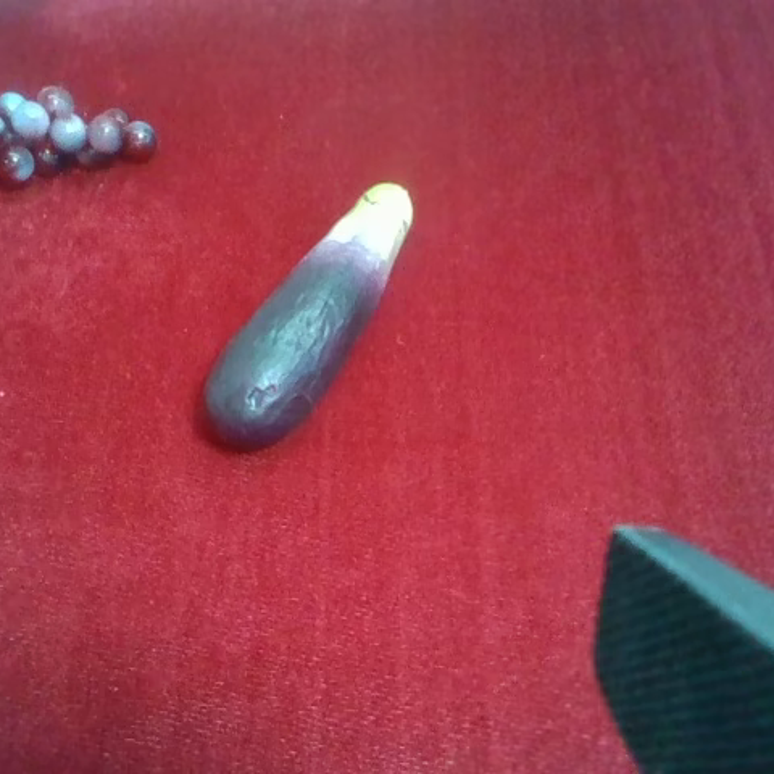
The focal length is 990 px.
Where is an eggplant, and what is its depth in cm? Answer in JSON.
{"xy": [268, 379], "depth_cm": 39.0}
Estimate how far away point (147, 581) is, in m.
0.390
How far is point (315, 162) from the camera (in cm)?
50.6
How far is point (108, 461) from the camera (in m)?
0.422
